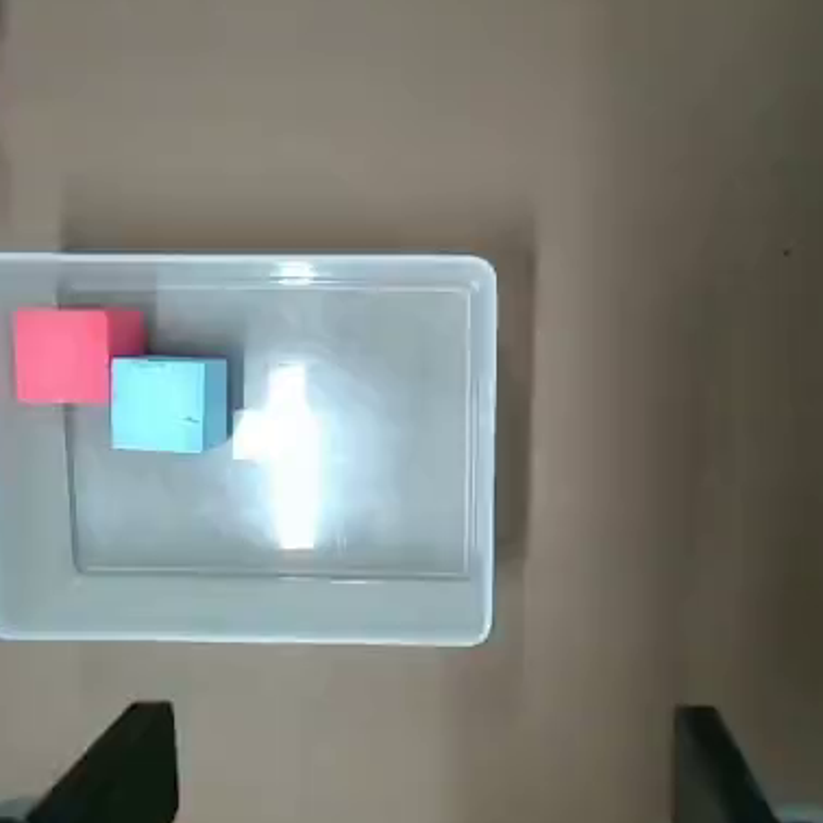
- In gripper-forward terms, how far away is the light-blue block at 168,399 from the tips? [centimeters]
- 39.7 cm
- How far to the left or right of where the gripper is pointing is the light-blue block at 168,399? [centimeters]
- left 19.8 cm
